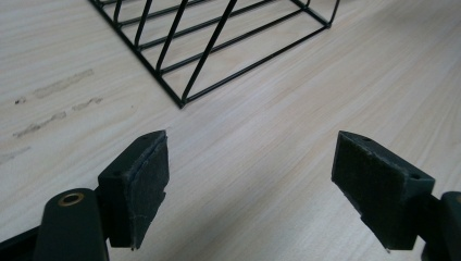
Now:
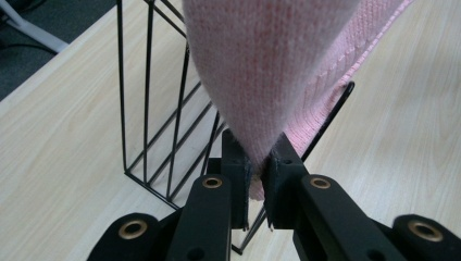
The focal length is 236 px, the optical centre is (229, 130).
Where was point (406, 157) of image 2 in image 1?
[427, 99]
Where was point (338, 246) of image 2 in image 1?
on the gripper
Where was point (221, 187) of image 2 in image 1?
on the gripper
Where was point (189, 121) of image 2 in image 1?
out of view
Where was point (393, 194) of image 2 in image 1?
[404, 125]
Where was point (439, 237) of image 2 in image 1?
on the gripper
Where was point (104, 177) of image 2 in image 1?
out of view
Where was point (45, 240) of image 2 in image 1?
out of view
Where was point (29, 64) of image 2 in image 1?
out of view
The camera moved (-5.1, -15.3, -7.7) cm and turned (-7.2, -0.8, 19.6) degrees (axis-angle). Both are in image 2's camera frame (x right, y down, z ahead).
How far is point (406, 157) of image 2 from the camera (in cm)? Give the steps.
Same point in image 1: (427, 99)
Lens distortion: small
Without the rotation = (427, 99) rotated by (7.2, 0.8, -19.6) degrees = (413, -2)
Disparity in y = -2 - 157 = -159 px
Pixels from centre = -2 - 130 = -132 px
Depth = (focal length · move down - pixels from centre · move ahead) / disparity = (236 · (-15.3) - (-132) · (-7.7)) / (-159) = (-3610.8 - 1016.4) / (-159) = -4627.2 / (-159) = 29.1 cm
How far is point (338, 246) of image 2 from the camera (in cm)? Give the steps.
Same point in image 1: it moves with the camera, so can't triangulate
Depth ≈ 5.0 cm
